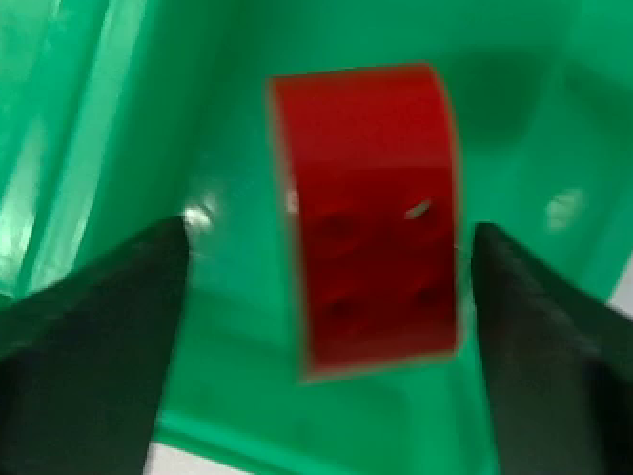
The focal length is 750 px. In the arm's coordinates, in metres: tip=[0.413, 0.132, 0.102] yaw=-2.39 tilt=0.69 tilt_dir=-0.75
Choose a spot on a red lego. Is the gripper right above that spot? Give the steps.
Red lego: pixel (365, 218)
Where the gripper would land: (325, 239)
Error right in the picture ≈ 0.008 m
Error up in the picture ≈ 0.006 m
Picture right, in the arm's axes = (cos(yaw), sin(yaw)) = (cos(-2.39), sin(-2.39)) = (-0.731, -0.683)
Picture up, in the arm's axes = (-sin(yaw), cos(yaw)) = (0.683, -0.731)
Move = error right * picture right + error up * picture up = 0.008 * (-0.731, -0.683) + 0.006 * (0.683, -0.731) = (-0.002, -0.010) m
Target = tip + move = (0.413, 0.132) + (-0.002, -0.010) = (0.411, 0.122) m
Distance to move = sqrt((-0.002)^2 + (-0.010)^2) = 0.010 m
Lined up (within 0.02 m)? 0.010 < 0.02, so yes
